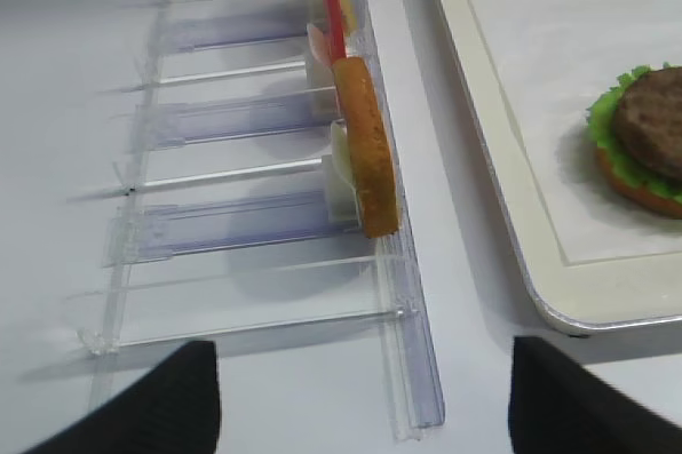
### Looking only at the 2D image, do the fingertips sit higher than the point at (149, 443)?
Yes.

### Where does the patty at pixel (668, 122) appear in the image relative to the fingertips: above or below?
In the image, the patty at pixel (668, 122) is above the fingertips.

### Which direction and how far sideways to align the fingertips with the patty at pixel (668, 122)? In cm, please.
Roughly 17.5 centimeters right.

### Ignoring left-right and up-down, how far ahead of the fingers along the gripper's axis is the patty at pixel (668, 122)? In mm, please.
Approx. 218 millimeters.

